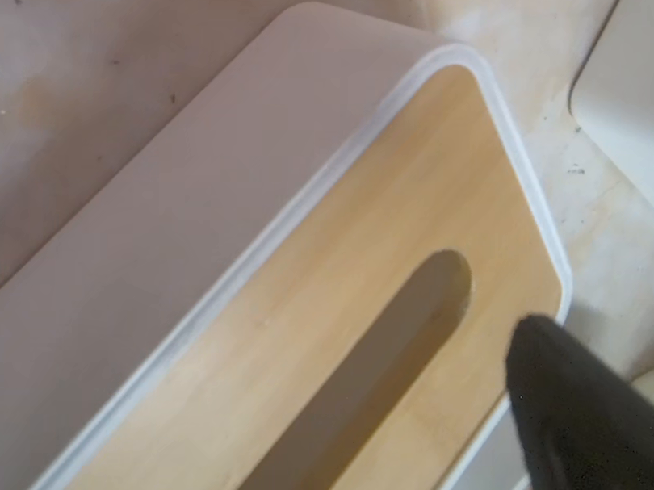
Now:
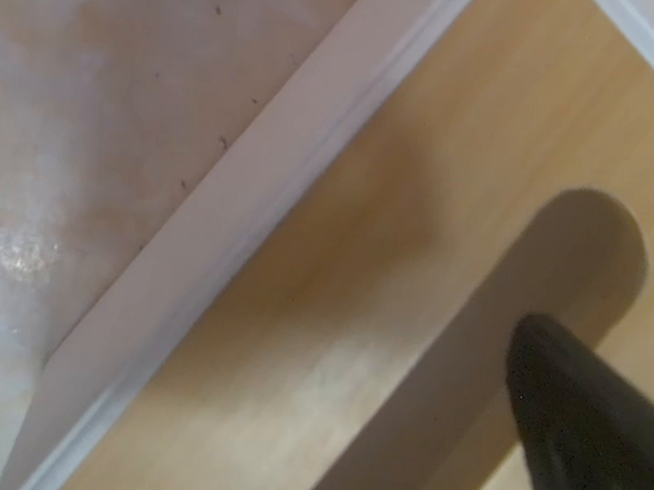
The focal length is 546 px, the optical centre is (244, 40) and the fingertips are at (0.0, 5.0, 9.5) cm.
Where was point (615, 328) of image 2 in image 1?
[444, 345]
